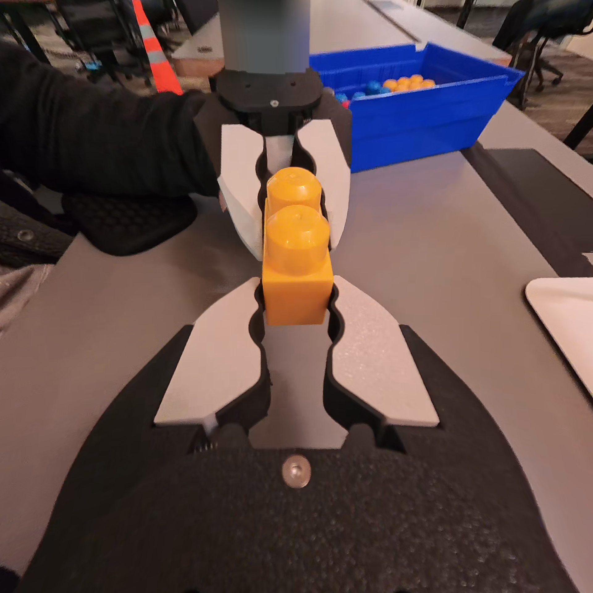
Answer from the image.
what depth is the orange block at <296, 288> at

around 10.9 centimetres

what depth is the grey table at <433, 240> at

around 30.3 centimetres

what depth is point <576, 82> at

around 283.5 centimetres

